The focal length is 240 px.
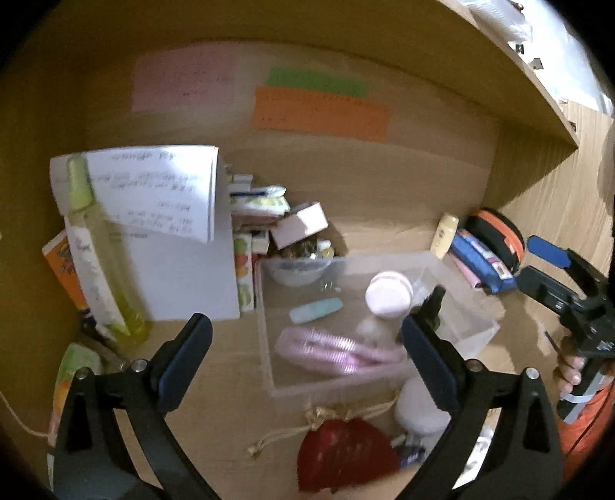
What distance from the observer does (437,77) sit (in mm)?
257

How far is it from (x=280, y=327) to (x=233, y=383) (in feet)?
0.313

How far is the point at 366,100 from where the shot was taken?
0.299 m

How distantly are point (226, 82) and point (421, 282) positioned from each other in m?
0.412

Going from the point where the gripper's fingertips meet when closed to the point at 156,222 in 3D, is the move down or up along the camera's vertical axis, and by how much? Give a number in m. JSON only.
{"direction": "up", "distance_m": 0.056}

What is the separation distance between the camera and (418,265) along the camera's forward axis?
335mm

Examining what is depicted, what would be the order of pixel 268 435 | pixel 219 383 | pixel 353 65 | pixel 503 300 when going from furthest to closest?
pixel 503 300 → pixel 353 65 → pixel 219 383 → pixel 268 435

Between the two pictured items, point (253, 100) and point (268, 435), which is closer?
point (268, 435)

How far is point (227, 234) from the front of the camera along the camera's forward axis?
22.3 centimetres

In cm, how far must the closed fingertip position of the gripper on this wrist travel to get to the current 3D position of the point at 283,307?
18.7

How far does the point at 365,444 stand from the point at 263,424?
0.318 feet

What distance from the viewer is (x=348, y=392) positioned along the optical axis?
186mm

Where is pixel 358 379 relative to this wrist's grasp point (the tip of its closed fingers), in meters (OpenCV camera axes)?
(0.039, 0.065, 0.028)

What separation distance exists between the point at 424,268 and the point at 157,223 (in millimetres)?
356

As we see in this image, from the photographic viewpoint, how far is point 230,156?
30.0cm

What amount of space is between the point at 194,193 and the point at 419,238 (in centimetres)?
45.6

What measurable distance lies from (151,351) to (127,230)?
14.2 cm

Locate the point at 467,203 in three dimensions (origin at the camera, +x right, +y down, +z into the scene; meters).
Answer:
(0.377, -0.107, 0.458)

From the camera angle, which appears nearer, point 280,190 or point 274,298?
point 280,190

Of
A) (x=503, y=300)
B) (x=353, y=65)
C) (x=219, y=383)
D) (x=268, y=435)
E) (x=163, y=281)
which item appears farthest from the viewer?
(x=503, y=300)

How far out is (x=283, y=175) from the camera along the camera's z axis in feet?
1.101

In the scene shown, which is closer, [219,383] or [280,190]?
[219,383]

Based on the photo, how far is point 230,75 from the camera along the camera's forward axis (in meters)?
0.237

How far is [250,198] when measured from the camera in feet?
0.842

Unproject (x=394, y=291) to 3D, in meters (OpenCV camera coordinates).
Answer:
(0.106, 0.052, 0.274)

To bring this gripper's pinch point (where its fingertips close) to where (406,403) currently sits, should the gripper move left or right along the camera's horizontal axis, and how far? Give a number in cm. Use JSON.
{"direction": "right", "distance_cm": 9.5}

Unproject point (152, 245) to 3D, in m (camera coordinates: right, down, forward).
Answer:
(-0.163, -0.004, 0.210)
